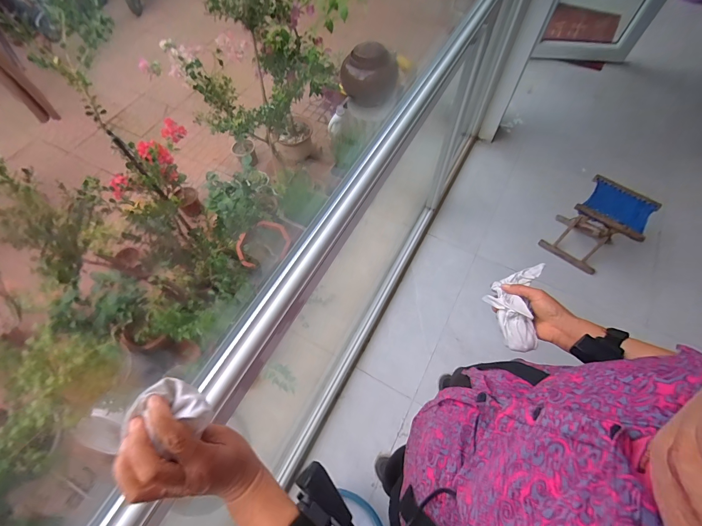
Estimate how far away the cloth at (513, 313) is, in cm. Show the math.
Edges: (534, 265), (526, 352)
Actual size ≈ 15.5 cm
Size in pixels = √((534 - 526)² + (352 - 265)²) = 87 px
Focal length ≈ 310 px
Distance from the camera = focal length × actual size / size in pixels = 310 × 15.5 / 87 = 55.2 cm
